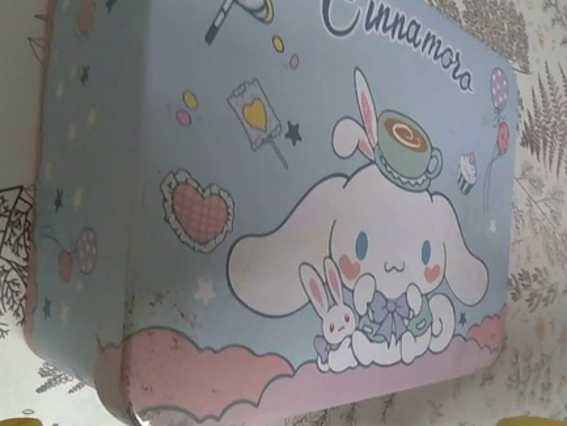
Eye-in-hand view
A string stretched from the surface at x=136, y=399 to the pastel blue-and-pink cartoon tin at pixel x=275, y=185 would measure 0.059 m.
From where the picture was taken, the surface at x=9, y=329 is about 0.152 m away.
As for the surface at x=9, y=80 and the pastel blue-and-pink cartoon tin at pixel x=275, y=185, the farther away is the surface at x=9, y=80.
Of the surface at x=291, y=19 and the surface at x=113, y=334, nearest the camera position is the surface at x=113, y=334.
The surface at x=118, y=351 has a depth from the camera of 0.100 m.
